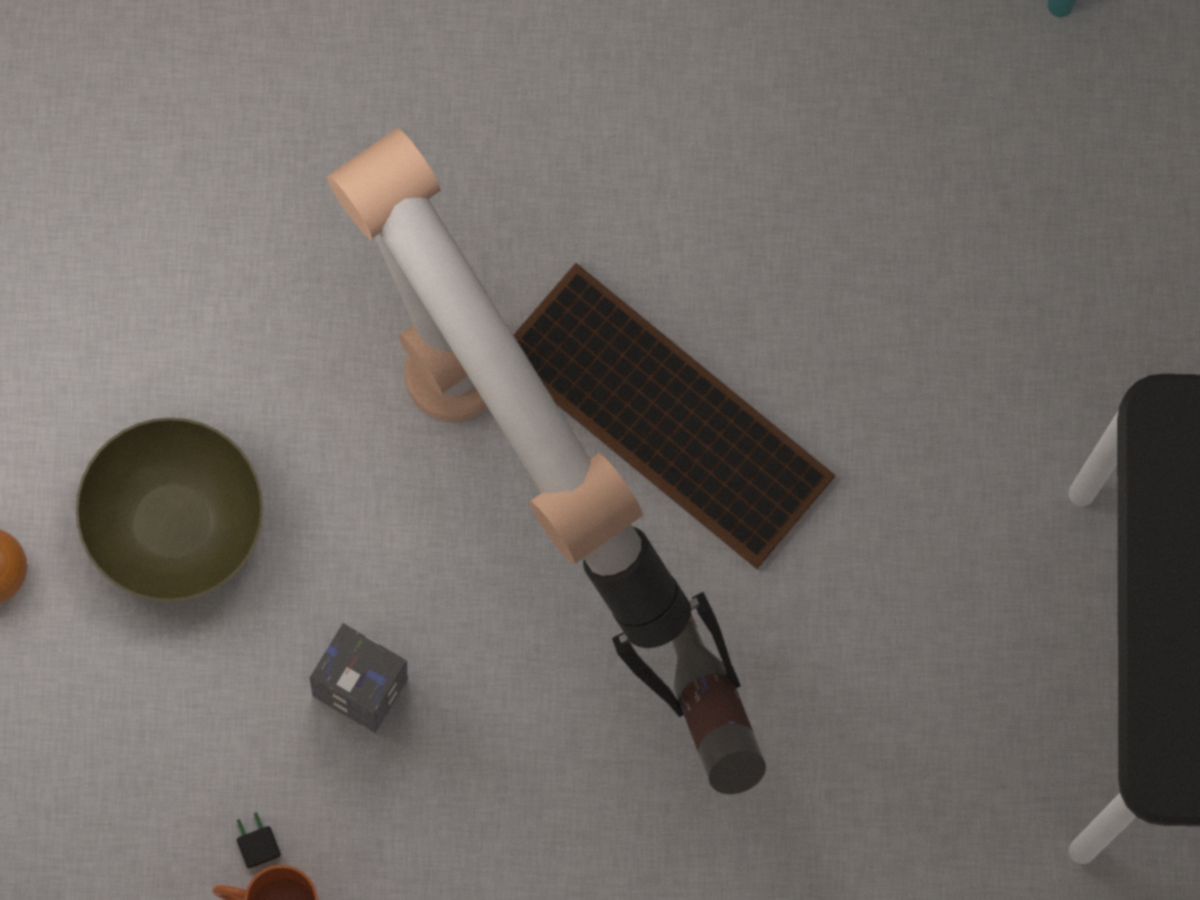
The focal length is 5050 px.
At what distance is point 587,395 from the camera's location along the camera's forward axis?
5.341 metres

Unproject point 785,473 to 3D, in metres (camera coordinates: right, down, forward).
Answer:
(0.196, 0.025, 5.328)

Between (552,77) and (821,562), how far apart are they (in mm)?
600

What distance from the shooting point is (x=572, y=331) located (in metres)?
5.355

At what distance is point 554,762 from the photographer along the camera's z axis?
5.275m

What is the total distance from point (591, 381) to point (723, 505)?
0.192 metres

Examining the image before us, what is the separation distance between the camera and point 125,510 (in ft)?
17.415

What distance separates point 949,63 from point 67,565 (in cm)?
108.8

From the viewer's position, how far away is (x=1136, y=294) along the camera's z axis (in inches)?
212.47

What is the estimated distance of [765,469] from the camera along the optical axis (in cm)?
532.8

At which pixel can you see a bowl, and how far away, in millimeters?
(169, 509), 5313 millimeters

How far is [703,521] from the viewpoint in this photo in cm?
531.8

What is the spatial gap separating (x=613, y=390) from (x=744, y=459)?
156 mm

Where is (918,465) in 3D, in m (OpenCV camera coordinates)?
(0.337, 0.016, 5.352)

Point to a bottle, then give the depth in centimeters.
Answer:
(715, 716), 510.6 centimeters

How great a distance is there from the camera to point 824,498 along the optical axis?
17.523 feet
